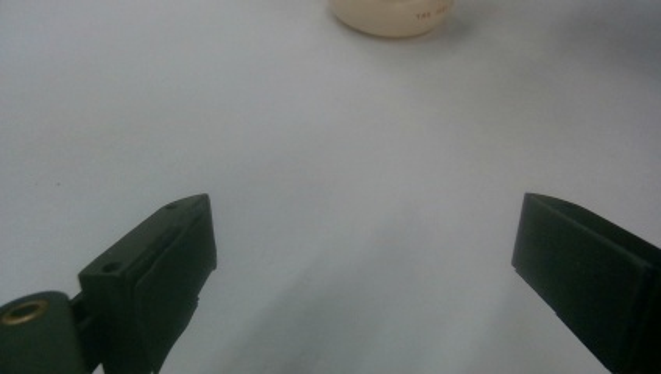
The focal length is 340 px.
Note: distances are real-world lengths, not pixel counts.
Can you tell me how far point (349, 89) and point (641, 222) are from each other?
172 millimetres

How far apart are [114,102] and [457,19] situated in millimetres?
271

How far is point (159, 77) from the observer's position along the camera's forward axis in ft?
0.736

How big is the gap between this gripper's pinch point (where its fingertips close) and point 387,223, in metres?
0.052

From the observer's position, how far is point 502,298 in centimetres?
14.0

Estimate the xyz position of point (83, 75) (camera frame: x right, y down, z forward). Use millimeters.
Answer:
(-164, -74, 223)

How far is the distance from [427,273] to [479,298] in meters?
0.023

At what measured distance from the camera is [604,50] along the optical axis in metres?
0.263

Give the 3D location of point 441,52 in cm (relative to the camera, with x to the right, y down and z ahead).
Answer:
(8.5, -10.1, 25.4)

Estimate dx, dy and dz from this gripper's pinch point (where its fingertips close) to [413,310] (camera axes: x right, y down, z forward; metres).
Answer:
(0.024, 0.044, 0.023)

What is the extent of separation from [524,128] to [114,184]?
233mm

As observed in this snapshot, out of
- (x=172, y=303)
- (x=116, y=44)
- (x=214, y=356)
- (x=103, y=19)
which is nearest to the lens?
(x=172, y=303)

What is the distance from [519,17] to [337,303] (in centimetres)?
29.7

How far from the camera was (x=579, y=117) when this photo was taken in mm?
213

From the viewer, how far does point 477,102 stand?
219mm

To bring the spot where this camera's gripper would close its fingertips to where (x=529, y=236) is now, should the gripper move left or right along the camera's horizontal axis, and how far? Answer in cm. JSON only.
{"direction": "right", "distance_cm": 4.1}

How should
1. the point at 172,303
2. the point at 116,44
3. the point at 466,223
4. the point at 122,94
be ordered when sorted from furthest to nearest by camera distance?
the point at 116,44 → the point at 122,94 → the point at 466,223 → the point at 172,303

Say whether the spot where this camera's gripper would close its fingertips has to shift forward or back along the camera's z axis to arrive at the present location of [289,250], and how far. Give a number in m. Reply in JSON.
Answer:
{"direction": "forward", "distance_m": 0.038}

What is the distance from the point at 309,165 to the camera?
0.594 ft

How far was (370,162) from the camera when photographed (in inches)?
7.22

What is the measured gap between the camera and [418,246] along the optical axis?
153 mm

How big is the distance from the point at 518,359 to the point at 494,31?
25.1cm

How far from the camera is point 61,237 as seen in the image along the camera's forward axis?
15.0cm

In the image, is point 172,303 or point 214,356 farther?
point 214,356

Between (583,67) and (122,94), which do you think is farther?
(583,67)

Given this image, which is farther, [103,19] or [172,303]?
[103,19]

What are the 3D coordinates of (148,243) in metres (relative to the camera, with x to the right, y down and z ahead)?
(-0.036, 0.011, 0.066)
